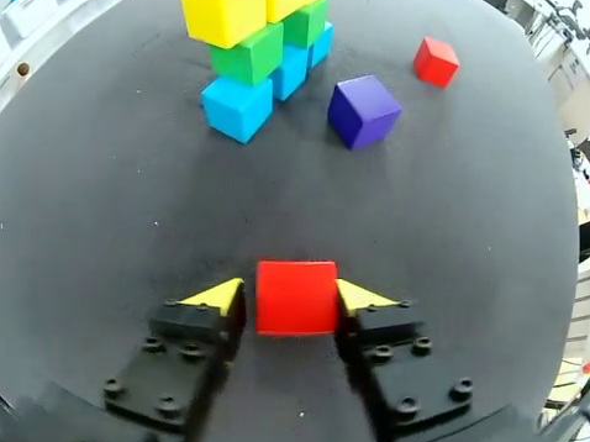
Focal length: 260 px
Q: If the blue cube near [238, 108] were nudged slightly to the left from the camera's view, would the blue cube near [238, 108] and the red cube near [436, 61] end up closer together or further apart?
A: further apart
Q: Would the horizontal pixel coordinate of the centre be larger than that of the red cube near [436, 61]?
A: no
Q: Tap the purple cube near [364, 111] on its left side, camera view. Does the purple cube near [364, 111] end up closer or farther, relative to the blue cube near [238, 108]?
A: farther
Q: Numbering the items starting from the image's left edge, which gets number 1, the green cube near [254, 58] or the purple cube near [364, 111]?
A: the green cube
